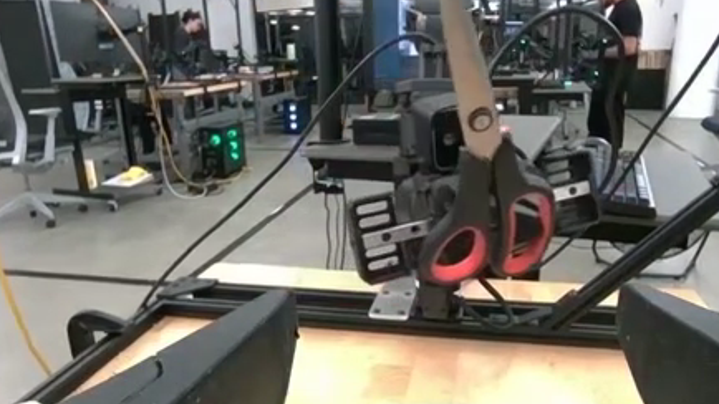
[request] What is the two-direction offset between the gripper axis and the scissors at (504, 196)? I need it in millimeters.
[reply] 39 mm to the right, 28 mm down
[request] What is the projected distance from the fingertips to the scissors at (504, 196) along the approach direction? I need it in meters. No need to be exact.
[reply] 0.15 m
